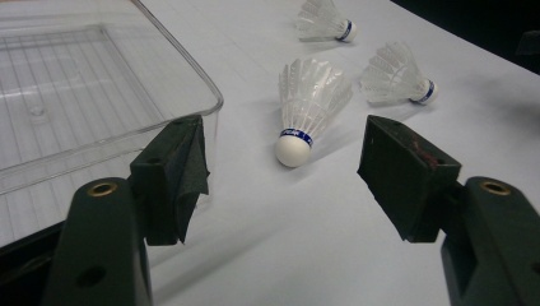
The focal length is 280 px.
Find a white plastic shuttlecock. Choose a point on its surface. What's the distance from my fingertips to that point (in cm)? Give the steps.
Where the fingertips would meet: at (282, 141), depth ≈ 10.8 cm
White plastic shuttlecock: at (316, 92), depth ≈ 20.9 cm
Ahead = object depth - fingertip depth = 20.9 - 10.8 = 10.1 cm
Right of the fingertips ≈ 3.0 cm
Down from the fingertips ≈ -4.1 cm
Straight-line distance = sqrt(ahead^2 + right^2 + down^2) = sqrt(10.1^2 + 3.0^2 + (-4.1)^2) = 11.3 cm
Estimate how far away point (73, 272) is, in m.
0.050
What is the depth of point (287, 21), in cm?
39.8
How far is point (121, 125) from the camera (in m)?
0.209
